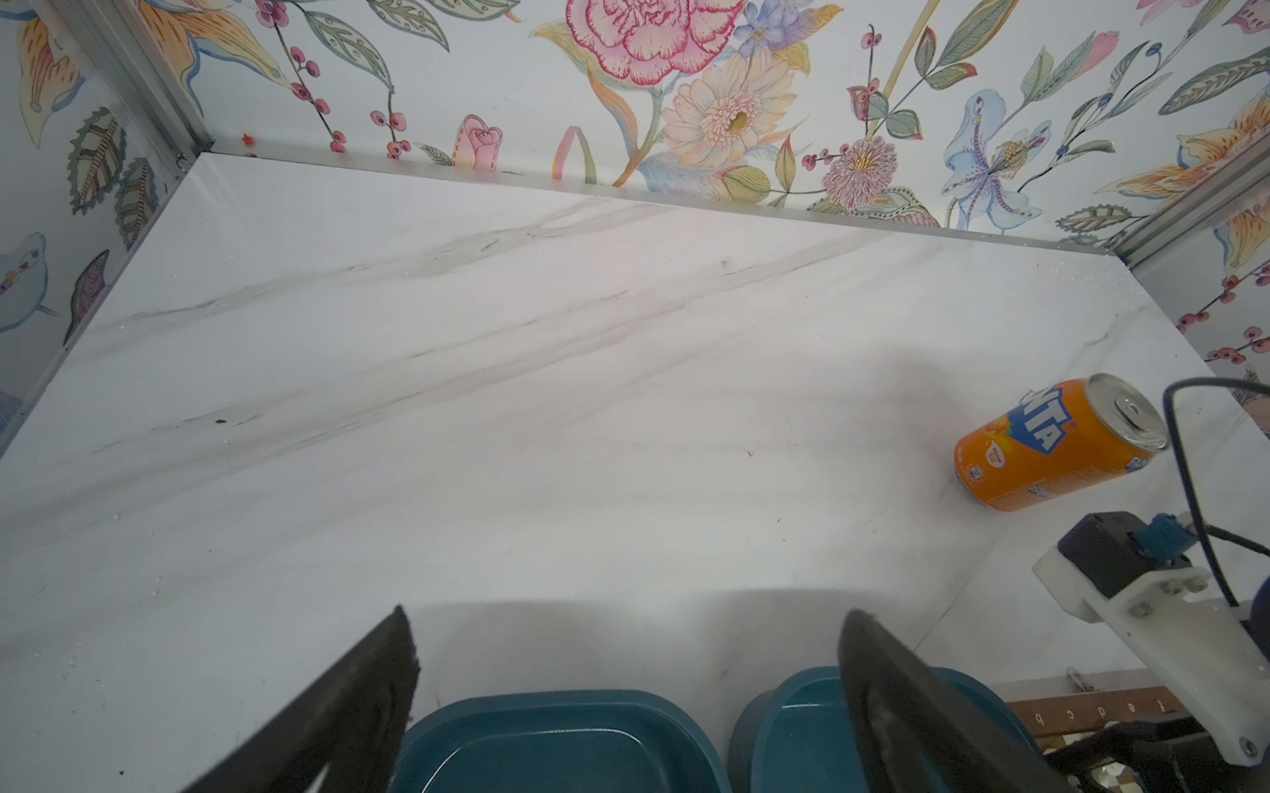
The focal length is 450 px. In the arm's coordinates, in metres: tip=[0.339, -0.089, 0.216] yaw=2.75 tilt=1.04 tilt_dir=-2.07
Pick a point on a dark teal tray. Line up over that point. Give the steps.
Dark teal tray: at (562, 741)
Where the gripper would land: (564, 675)
Offset right in the picture ≈ 0.001 m
Offset up in the picture ≈ -0.030 m
Picture right, in the arm's axes = (cos(yaw), sin(yaw)) = (cos(2.75), sin(2.75)) = (-0.924, 0.382)
Picture up, in the arm's axes = (-sin(yaw), cos(yaw)) = (-0.382, -0.924)
Move = offset right × picture right + offset up × picture up = 0.001 × (-0.924, 0.382) + (-0.030) × (-0.382, -0.924) = (0.011, 0.028) m
Goal = tip + move = (0.339, -0.089) + (0.011, 0.028) = (0.350, -0.061) m
Length of the move = √(0.011² + 0.028²) = 0.030 m
Lined up already (within 0.02 m)? 0.030 ≥ 0.02, so no
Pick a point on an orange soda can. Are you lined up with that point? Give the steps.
Orange soda can: at (1082, 433)
Where the gripper would land: (564, 675)
Offset right in the picture ≈ 0.328 m
Offset up in the picture ≈ 0.123 m
Picture right, in the arm's axes = (cos(yaw), sin(yaw)) = (cos(2.75), sin(2.75)) = (-0.924, 0.382)
Picture up, in the arm's axes = (-sin(yaw), cos(yaw)) = (-0.382, -0.924)
Move = offset right × picture right + offset up × picture up = 0.328 × (-0.924, 0.382) + 0.123 × (-0.382, -0.924) = (-0.350, 0.012) m
Goal = tip + move = (0.339, -0.089) + (-0.350, 0.012) = (-0.011, -0.077) m
Length of the move = √((-0.350)² + 0.012²) = 0.350 m
Lined up (within 0.02 m)? 0.350 ≥ 0.02, so no
